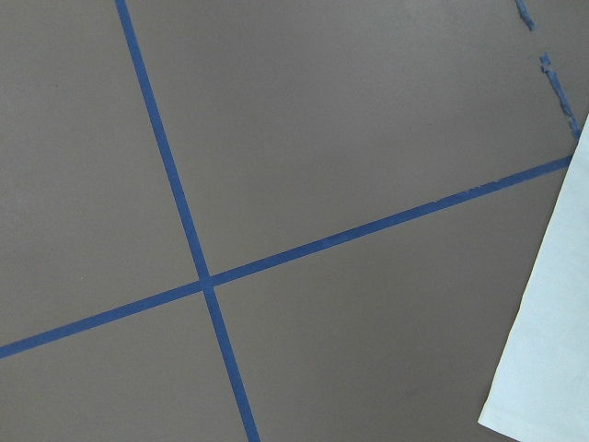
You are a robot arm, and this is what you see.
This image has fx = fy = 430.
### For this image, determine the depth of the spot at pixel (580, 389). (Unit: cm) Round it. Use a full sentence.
The spot at pixel (580, 389) sits 40 cm from the camera.

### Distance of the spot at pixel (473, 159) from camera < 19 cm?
No.

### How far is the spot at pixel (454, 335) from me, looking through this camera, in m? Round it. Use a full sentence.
Measured from the camera, the spot at pixel (454, 335) is 0.40 m away.

